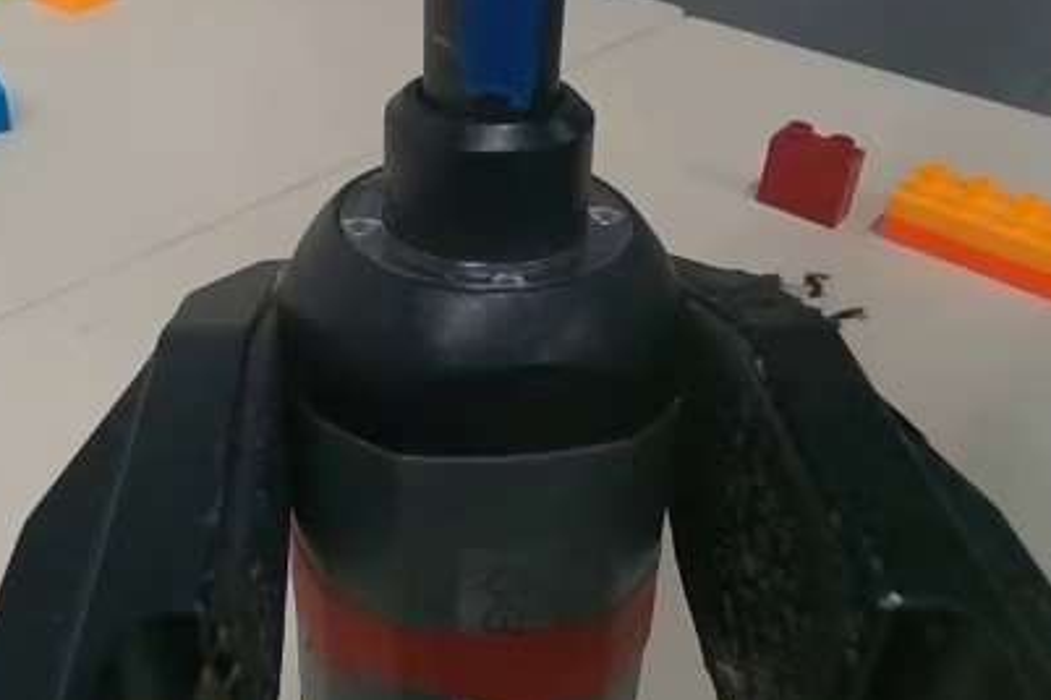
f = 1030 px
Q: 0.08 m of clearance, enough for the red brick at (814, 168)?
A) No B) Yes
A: B)
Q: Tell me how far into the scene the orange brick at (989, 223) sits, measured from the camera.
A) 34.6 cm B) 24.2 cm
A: A)
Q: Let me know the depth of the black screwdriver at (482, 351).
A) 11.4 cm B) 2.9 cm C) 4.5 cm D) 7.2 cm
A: D)
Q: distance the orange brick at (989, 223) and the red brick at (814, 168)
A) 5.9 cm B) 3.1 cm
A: A)
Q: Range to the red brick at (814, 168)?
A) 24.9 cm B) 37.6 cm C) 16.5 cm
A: B)
